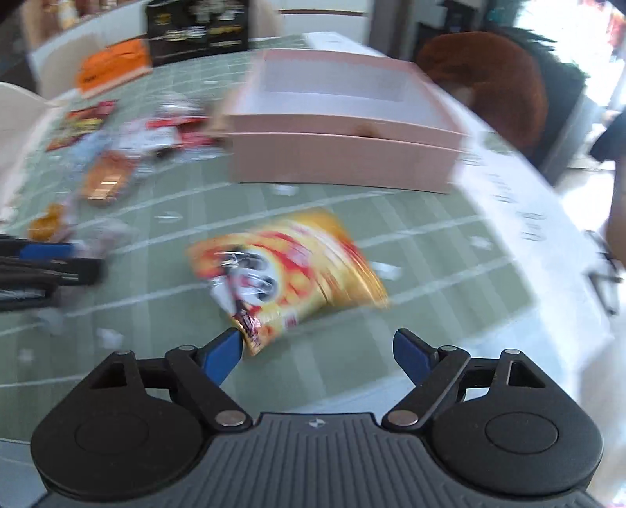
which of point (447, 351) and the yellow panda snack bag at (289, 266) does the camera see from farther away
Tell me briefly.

Farther: the yellow panda snack bag at (289, 266)

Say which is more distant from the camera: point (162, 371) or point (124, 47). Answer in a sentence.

Point (124, 47), it's more distant.

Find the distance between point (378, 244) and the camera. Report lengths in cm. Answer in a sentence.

Its depth is about 22.3 centimetres.

